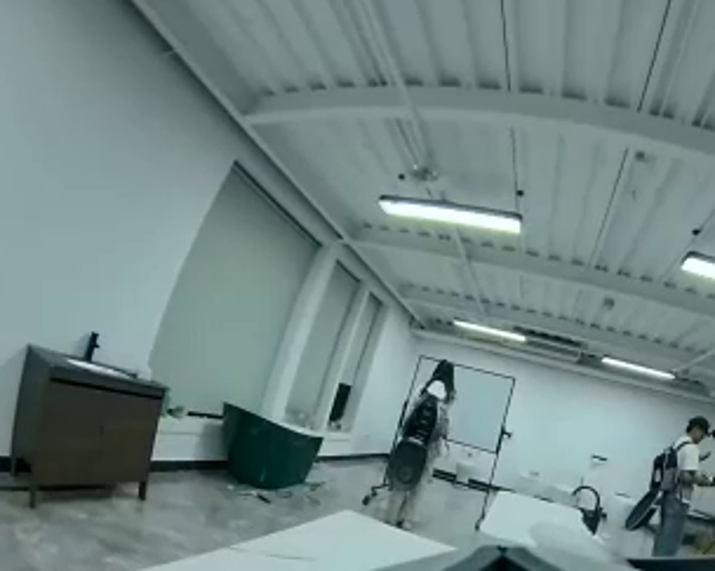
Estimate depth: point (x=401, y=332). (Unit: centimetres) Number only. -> 515.4
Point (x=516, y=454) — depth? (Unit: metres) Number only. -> 3.846
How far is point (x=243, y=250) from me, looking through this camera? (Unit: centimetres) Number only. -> 352.9
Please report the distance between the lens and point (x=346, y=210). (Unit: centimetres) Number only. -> 404.5
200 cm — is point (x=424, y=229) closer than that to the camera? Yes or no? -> no
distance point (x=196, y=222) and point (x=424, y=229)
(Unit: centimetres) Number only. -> 209.3
